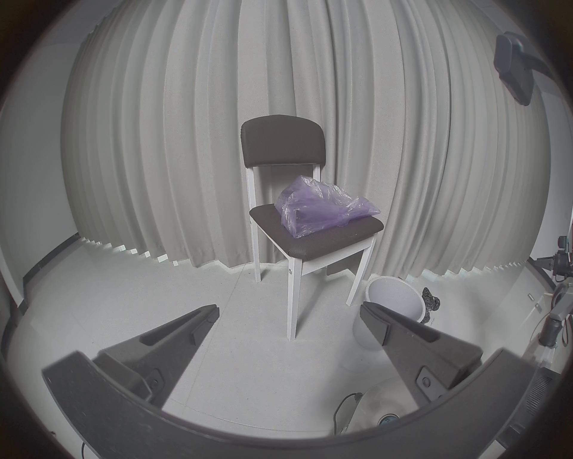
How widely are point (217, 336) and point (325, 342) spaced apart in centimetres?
44.6

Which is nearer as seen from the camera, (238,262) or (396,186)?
(396,186)

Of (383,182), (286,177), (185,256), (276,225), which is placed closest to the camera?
(276,225)

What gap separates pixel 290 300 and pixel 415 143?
0.816m

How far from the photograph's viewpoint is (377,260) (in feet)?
2.648

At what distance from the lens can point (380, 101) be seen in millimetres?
476

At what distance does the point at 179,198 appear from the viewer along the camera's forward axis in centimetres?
71.4

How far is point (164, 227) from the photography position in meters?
0.811

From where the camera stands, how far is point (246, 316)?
635 millimetres

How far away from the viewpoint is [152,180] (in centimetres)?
67.4

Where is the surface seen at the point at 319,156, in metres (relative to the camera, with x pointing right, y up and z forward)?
(0.157, 0.345, 0.675)

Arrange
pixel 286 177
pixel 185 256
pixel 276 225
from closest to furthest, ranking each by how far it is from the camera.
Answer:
pixel 276 225 → pixel 286 177 → pixel 185 256

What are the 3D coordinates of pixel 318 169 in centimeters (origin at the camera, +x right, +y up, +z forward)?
(16.6, 30.7, 73.7)

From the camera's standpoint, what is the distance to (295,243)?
0.370 meters

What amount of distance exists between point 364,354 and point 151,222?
136.7 cm

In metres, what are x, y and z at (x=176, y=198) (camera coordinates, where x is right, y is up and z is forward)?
(-0.578, 0.170, 0.705)

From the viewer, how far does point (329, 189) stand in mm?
535

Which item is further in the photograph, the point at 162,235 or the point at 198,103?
the point at 162,235

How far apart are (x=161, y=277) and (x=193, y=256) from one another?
0.258 meters

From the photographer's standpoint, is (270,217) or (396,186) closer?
(270,217)

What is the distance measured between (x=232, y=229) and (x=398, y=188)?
0.865 metres

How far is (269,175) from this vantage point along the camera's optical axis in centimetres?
71.8

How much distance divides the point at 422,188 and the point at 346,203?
416mm
